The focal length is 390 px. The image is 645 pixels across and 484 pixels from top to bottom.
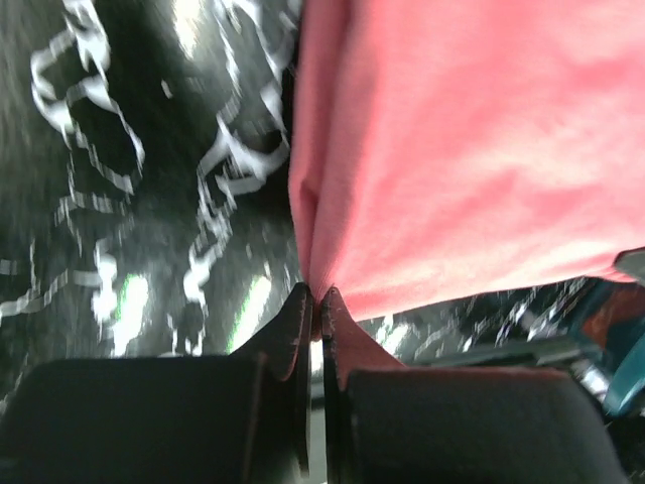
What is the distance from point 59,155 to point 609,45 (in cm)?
21.6

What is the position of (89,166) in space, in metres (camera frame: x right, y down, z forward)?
(-0.071, -0.024, 0.117)

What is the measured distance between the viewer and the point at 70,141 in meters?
0.111

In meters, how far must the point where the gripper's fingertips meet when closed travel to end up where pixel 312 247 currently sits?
0.021

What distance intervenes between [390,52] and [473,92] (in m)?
0.045

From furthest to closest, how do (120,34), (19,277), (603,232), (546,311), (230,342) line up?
(546,311), (603,232), (230,342), (19,277), (120,34)

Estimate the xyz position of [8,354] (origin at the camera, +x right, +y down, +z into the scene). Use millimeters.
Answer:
(-115, 40, 142)

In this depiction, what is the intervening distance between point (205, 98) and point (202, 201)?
0.119 feet

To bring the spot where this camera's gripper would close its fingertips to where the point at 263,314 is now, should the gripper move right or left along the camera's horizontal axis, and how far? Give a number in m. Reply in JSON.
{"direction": "left", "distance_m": 0.028}

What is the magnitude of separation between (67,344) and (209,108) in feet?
0.349

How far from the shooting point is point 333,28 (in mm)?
120

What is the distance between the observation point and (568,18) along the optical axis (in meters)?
0.151

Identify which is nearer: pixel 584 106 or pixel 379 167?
pixel 379 167

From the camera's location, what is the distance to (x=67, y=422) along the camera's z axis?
3.1 cm

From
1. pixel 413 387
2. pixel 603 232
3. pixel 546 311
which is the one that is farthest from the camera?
pixel 546 311

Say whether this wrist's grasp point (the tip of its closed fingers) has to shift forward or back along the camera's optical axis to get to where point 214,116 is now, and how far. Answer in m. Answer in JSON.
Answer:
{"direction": "back", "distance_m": 0.024}

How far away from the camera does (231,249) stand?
16.0 cm

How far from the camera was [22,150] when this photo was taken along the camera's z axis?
0.107 metres

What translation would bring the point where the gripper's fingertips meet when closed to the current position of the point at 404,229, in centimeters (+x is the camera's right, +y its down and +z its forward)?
(3.7, -2.6, 2.3)

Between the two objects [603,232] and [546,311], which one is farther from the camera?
[546,311]

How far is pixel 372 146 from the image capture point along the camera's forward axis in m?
0.144

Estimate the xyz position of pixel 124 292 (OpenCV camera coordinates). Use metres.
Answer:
(-0.076, 0.018, 0.149)

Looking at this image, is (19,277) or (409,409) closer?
(409,409)

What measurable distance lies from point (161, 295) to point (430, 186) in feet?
0.397

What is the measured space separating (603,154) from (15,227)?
0.850 feet

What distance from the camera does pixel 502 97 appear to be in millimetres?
163

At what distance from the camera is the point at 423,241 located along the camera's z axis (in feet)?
0.595
